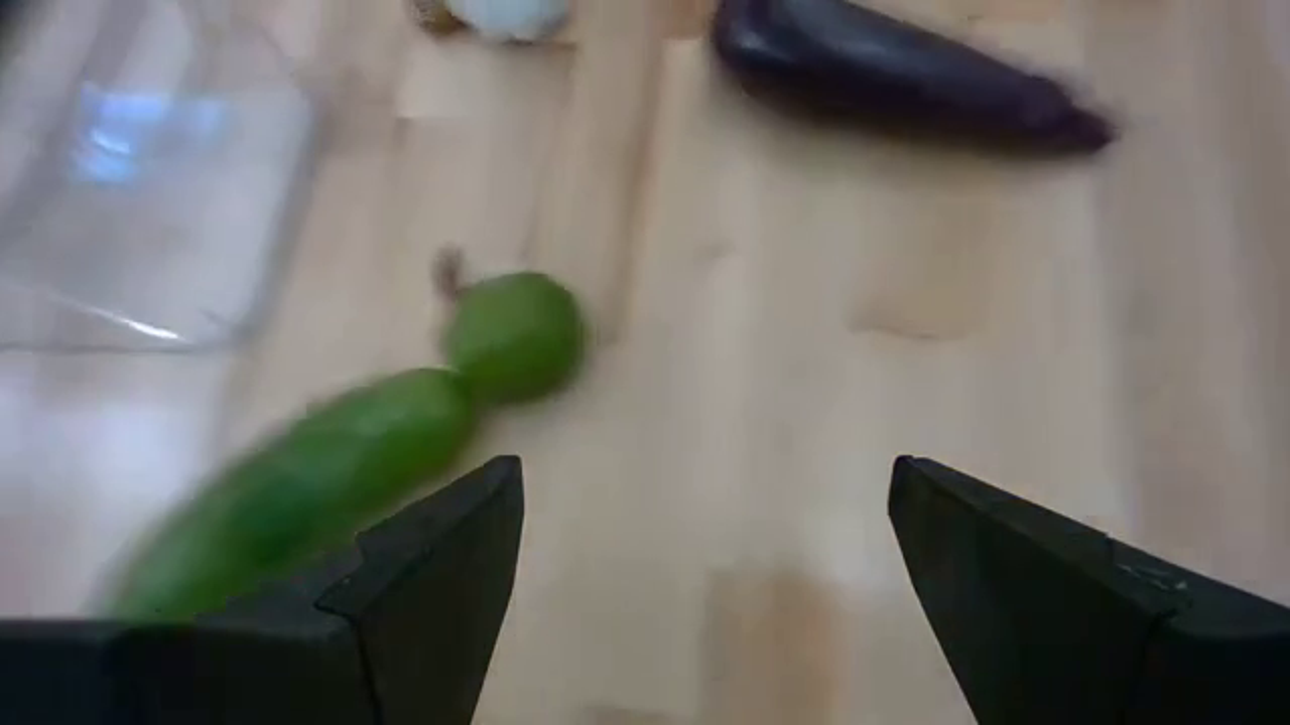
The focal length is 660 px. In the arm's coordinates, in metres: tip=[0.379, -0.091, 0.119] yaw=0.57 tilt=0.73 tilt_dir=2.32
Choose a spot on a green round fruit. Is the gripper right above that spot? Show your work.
Green round fruit: pixel (517, 329)
Going straight down, the gripper lands at: (740, 553)
Error right in the image ≈ -0.071 m
Error up in the image ≈ 0.073 m
Image right, in the arm's axes = (cos(yaw), sin(yaw)) = (cos(0.57), sin(0.57)) = (0.842, 0.540)
Image up, in the arm's axes = (-sin(yaw), cos(yaw)) = (-0.540, 0.842)
Move = error right × image right + error up × image up = -0.071 × (0.842, 0.540) + 0.073 × (-0.540, 0.842) = (-0.099, 0.023) m
New position = tip + move = (0.379, -0.091) + (-0.099, 0.023) = (0.280, -0.068) m
Length of the move = √((-0.099)² + 0.023²) = 0.102 m
Lined up (within 0.02 m)? 0.102 ≥ 0.02, so no
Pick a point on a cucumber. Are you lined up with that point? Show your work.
Cucumber: pixel (297, 494)
Going straight down, the gripper lands at: (740, 553)
Error right in the image ≈ -0.149 m
Error up in the image ≈ 0.020 m
Image right, in the arm's axes = (cos(yaw), sin(yaw)) = (cos(0.57), sin(0.57)) = (0.842, 0.540)
Image up, in the arm's axes = (-sin(yaw), cos(yaw)) = (-0.540, 0.842)
Move = error right × image right + error up × image up = -0.149 × (0.842, 0.540) + 0.020 × (-0.540, 0.842) = (-0.136, -0.064) m
New position = tip + move = (0.379, -0.091) + (-0.136, -0.064) = (0.243, -0.155) m
Length of the move = √((-0.136)² + (-0.064)²) = 0.150 m
Lined up (within 0.02 m)? 0.150 ≥ 0.02, so no
